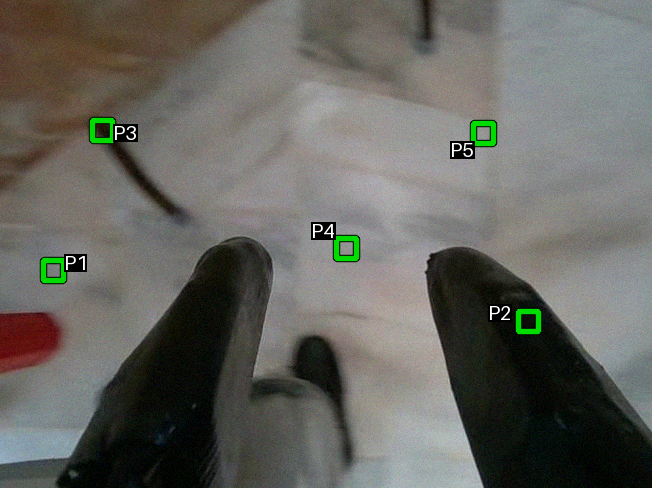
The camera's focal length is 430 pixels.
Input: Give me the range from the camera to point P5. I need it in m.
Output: 0.666 m
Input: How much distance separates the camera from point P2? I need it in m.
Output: 0.066 m
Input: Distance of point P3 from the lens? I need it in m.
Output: 0.505 m
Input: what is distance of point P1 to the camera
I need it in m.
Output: 0.765 m
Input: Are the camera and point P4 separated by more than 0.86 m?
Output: no
